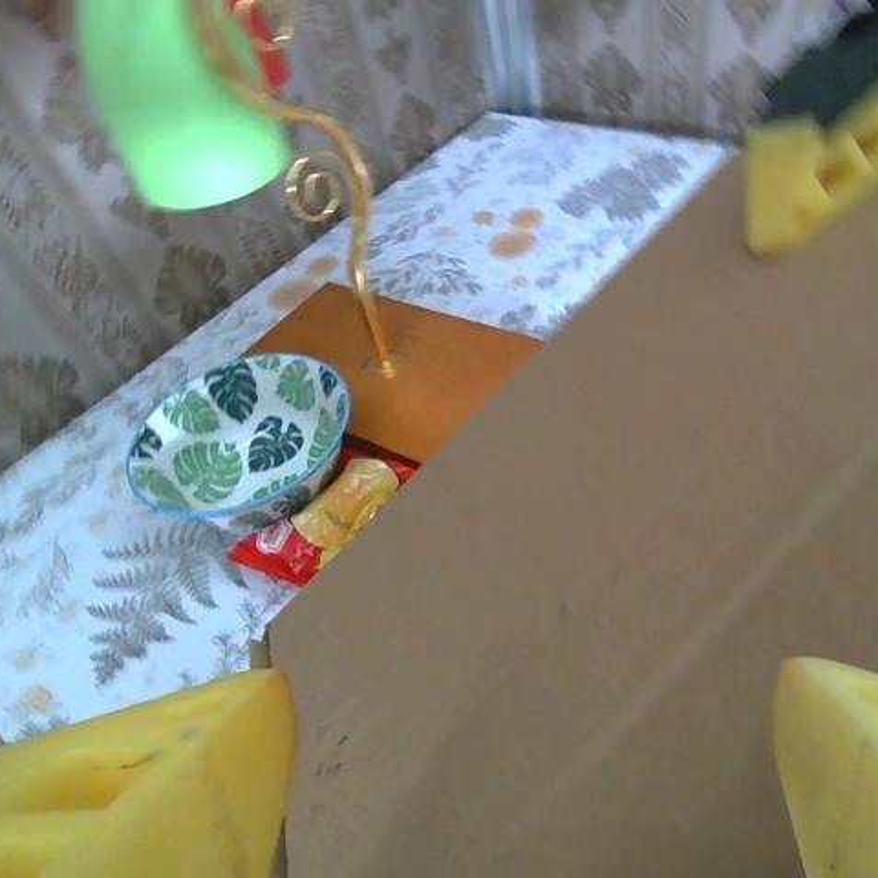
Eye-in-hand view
As the camera sees it, are both 'the gripper isn't left of the red snack packet at pixel x=288, y=549' and 'the red snack packet at pixel x=288, y=549 isn't right of the gripper' true? Return JSON.
=> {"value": "yes"}
Does the left side of the frame lie nearer to the leaf-patterned bowl at pixel x=235, y=452 than the right side does? Return JSON.
=> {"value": "yes"}
With pixel x growing to the right, is the red snack packet at pixel x=288, y=549's x-coordinate smaller or larger than the gripper's in the camera image? Return JSON.
=> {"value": "smaller"}
